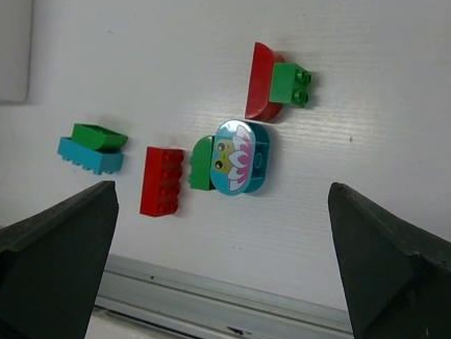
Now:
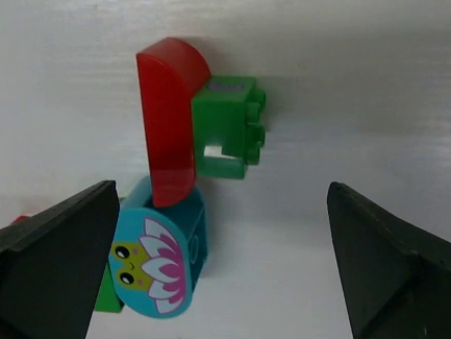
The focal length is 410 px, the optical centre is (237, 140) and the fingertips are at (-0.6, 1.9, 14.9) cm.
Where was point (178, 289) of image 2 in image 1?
[244, 173]
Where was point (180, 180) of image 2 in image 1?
[260, 105]
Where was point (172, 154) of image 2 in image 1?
[259, 91]
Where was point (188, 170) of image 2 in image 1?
[265, 99]
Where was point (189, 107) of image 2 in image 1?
[272, 66]
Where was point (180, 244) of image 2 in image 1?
[252, 143]
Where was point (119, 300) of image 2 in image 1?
[210, 182]
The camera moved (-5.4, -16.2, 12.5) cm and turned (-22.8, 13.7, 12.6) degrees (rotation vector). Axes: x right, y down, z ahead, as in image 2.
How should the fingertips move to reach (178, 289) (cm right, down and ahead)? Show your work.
Match in image 1: (244, 173)
Lens distortion: small
Without the rotation = (244, 173) rotated by (22.8, -13.7, -12.6) degrees = (130, 14)
Shift in y = 14 - 289 = -275 px
Pixels from centre = 14 - 140 = -126 px
Depth = (focal length * move down - pixels from centre * move ahead) / shift = (410 * (-16.2) - (-126) * 12.5) / (-275) = (-6642 - (-1575)) / (-275) = -5067 / (-275) = 18.4 cm
Right of the camera = (x - centre x) * depth / focal length = (178 - 237) * 18.4 / 410 = -2.6 cm
Down from the camera = (y - centre y) * depth / focal length = (289 - 140) * 18.4 / 410 = 6.7 cm
Offset = (right, down, depth) - fingertips = (-2.6, 6.7, 18.4) - (-0.6, 1.9, 14.9) = (-2.0, 4.8, 3.5) cm
Between the fingers? no
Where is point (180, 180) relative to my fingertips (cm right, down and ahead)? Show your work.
Match in image 1: (260, 105)
Lens distortion: small
Without the rotation = (260, 105) rotated by (22.8, -13.7, -12.6) degrees = (128, -70)
Shift in y = -70 - 180 = -250 px
Pixels from centre = -70 - 140 = -210 px
Depth = (focal length * move down - pixels from centre * move ahead) / shift = (410 * (-16.2) - (-210) * 12.5) / (-250) = (-6642 - (-2625)) / (-250) = -4017 / (-250) = 16.1 cm
Right of the camera = (x - centre x) * depth / focal length = (180 - 237) * 16.1 / 410 = -2.2 cm
Down from the camera = (y - centre y) * depth / focal length = (180 - 140) * 16.1 / 410 = 1.6 cm
Offset = (right, down, depth) - fingertips = (-2.2, 1.6, 16.1) - (-0.6, 1.9, 14.9) = (-1.6, -0.3, 1.2) cm
Between the fingers? maybe
